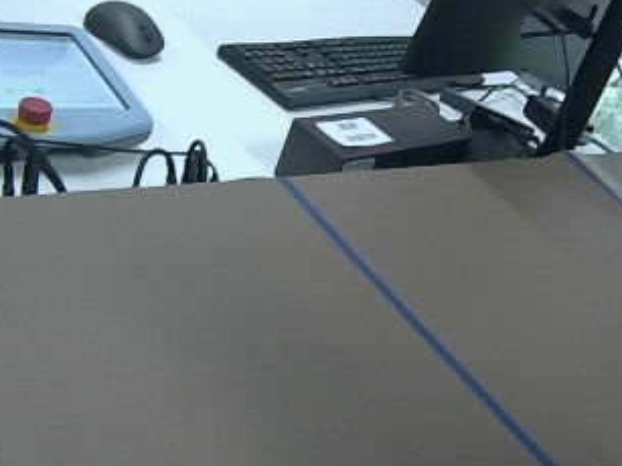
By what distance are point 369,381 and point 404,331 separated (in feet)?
0.23

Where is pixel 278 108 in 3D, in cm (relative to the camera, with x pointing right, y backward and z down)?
(-3.9, -114.4, -15.1)

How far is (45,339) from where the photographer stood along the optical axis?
54.5 centimetres

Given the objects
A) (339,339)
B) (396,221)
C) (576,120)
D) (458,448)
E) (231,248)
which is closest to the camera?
(458,448)

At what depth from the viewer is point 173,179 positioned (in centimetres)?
83.0

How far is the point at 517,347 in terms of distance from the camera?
2.267 feet

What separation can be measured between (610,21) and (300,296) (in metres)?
0.65

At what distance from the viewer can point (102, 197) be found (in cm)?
67.7

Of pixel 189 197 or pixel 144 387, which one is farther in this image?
pixel 189 197

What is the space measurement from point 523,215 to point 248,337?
1.232 ft

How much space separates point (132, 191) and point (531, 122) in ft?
2.65

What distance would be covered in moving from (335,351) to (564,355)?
0.638 feet

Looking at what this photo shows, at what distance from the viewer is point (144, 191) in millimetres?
699

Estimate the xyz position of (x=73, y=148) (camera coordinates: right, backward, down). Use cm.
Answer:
(-21.2, -86.7, -7.6)

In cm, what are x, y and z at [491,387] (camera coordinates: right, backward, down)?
(12.3, -63.9, 10.6)

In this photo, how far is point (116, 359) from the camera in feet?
1.80

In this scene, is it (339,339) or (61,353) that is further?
(339,339)

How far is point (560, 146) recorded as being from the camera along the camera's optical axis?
1.16 metres

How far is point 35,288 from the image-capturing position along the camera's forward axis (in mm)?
576

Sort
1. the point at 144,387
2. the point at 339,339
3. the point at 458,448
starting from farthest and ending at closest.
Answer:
the point at 339,339, the point at 458,448, the point at 144,387

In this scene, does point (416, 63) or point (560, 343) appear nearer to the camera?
point (560, 343)

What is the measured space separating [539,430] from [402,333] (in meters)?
0.11

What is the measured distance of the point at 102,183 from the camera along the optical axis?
86.8cm
